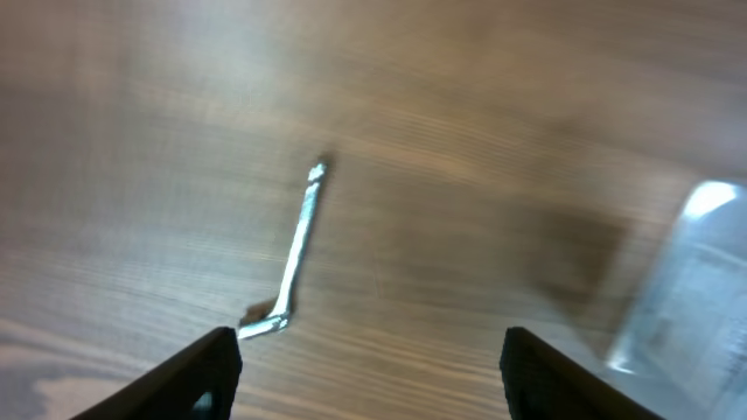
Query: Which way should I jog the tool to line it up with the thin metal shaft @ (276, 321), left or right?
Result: Left.
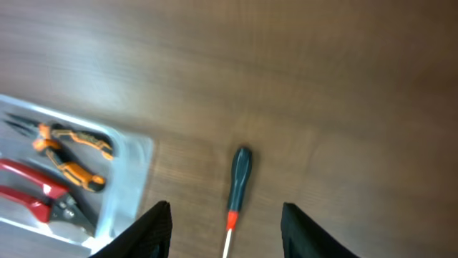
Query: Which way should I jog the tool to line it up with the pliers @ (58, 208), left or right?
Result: Left.
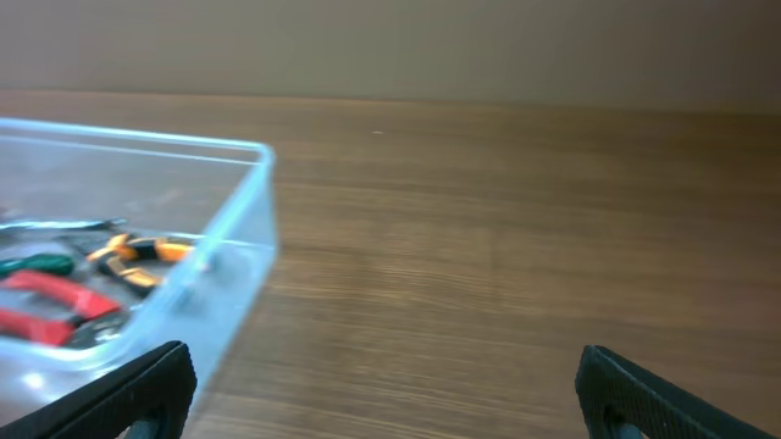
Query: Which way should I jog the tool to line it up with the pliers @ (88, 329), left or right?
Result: Left.
